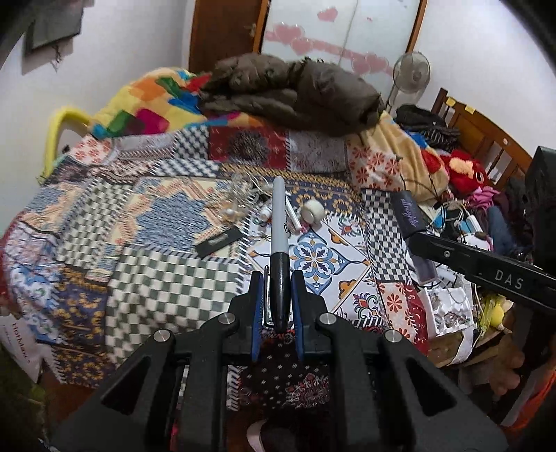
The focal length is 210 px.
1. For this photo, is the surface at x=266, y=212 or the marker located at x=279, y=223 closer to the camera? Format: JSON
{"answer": "marker located at x=279, y=223"}
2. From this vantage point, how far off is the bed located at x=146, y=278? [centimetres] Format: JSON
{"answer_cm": 24.6}
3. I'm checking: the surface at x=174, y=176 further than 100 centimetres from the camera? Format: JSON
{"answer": false}
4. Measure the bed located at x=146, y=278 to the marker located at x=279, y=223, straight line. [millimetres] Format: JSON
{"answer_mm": 217}
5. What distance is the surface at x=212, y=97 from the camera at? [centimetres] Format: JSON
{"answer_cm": 58.4}
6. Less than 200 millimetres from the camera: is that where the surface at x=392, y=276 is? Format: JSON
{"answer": false}
